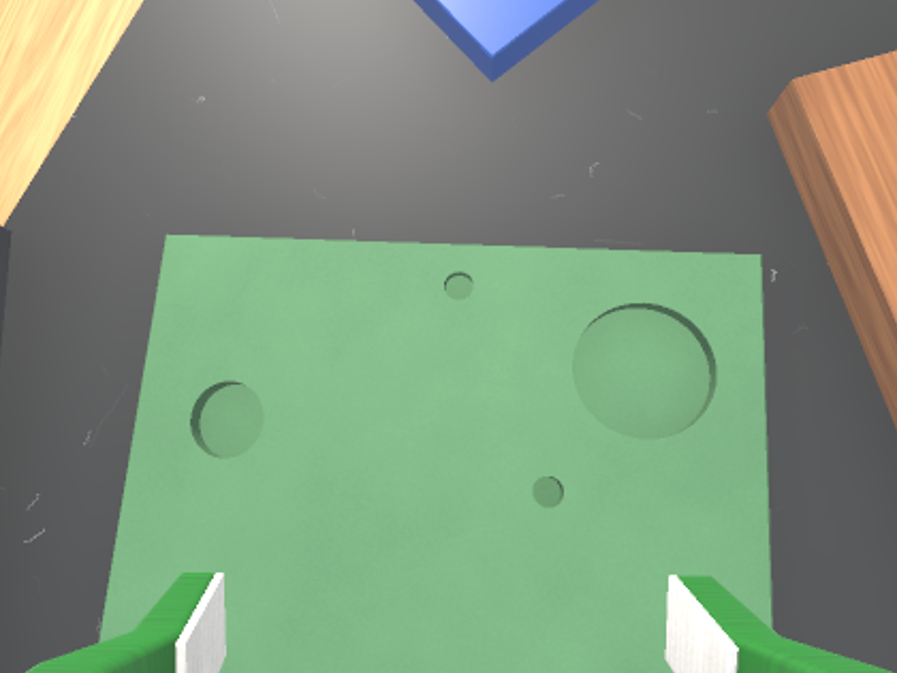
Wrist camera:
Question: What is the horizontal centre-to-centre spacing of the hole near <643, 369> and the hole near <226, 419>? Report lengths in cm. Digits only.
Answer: 10.7

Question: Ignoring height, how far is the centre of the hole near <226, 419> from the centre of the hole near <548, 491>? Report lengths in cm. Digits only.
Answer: 8.4

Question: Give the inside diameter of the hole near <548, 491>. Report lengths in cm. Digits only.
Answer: 0.7

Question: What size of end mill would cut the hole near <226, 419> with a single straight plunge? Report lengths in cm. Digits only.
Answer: 2.0

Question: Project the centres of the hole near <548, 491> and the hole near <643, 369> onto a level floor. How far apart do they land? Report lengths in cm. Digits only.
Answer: 3.8

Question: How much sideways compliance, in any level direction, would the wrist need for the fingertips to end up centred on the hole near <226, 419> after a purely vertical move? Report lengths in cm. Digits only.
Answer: 7.2

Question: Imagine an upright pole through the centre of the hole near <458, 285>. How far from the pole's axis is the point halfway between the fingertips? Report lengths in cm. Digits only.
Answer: 7.6

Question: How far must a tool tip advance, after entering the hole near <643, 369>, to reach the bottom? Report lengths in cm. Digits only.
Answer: 0.6

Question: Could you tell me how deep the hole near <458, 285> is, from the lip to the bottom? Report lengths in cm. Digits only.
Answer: 0.3

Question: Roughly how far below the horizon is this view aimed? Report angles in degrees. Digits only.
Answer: 78

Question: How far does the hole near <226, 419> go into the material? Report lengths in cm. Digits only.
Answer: 0.6

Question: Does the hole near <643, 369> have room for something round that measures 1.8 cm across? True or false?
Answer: true

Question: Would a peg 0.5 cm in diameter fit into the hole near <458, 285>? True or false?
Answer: true

